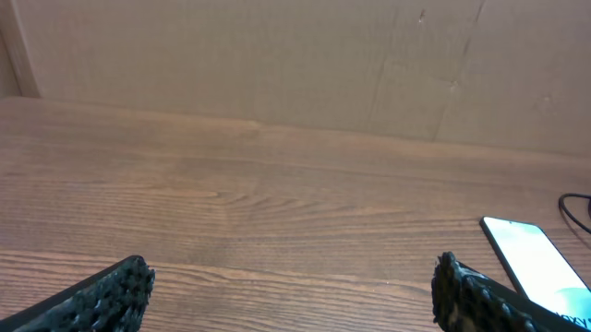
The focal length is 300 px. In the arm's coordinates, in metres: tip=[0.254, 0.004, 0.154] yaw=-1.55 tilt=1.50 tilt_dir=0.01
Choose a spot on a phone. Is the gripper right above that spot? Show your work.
Phone: pixel (547, 280)
Where the gripper would land: below the image
Offset right in the image ≈ 0.289 m
Offset up in the image ≈ 0.146 m
Image right, in the arm's axes = (cos(yaw), sin(yaw)) = (cos(-1.55), sin(-1.55)) = (0.021, -1.000)
Image up, in the arm's axes = (-sin(yaw), cos(yaw)) = (1.000, 0.021)
Move = offset right · image right + offset up · image up = 0.289 · (0.021, -1.000) + 0.146 · (1.000, 0.021) = (0.152, -0.286) m
Target = tip + move = (0.254, 0.004) + (0.152, -0.286) = (0.406, -0.282) m
Length of the move = √(0.152² + (-0.286)²) = 0.324 m
Lined up (within 0.02 m)? 0.324 ≥ 0.02, so no
